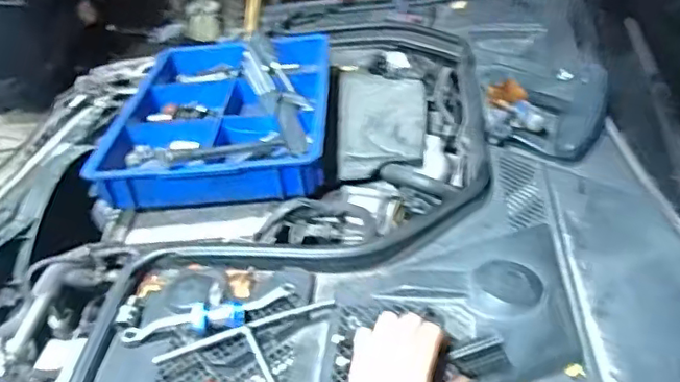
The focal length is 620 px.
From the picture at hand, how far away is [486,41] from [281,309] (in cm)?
89.0

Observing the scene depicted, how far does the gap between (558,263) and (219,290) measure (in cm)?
38.6

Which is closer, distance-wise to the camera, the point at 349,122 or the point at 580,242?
the point at 580,242

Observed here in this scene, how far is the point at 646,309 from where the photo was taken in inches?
26.08

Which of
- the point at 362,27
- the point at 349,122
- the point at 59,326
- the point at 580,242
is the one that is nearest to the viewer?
the point at 580,242

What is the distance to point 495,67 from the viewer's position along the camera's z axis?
1.196m

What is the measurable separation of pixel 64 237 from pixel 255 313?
0.663 m

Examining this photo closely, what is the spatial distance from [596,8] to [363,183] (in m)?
0.660

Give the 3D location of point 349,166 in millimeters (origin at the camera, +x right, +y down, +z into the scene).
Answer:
(15, -37, 926)

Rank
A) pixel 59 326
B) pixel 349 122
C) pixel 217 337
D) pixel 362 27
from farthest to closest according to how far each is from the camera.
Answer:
1. pixel 362 27
2. pixel 349 122
3. pixel 59 326
4. pixel 217 337

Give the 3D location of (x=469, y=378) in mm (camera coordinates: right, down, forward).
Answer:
(118, 170, 562)

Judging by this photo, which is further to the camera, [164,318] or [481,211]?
[481,211]

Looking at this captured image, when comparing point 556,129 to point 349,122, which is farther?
point 349,122

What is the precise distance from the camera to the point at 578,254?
0.733 metres

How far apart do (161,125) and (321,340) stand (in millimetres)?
545

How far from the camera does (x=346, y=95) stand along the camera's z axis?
1.122m

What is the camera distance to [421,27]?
1.449 metres

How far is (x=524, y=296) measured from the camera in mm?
662

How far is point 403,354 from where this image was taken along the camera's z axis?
0.542 meters

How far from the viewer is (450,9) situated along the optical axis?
1570 mm

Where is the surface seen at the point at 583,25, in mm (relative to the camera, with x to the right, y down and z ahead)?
(478, -325, 1219)

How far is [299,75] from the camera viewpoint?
112.0 cm

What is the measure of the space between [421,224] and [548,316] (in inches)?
7.97
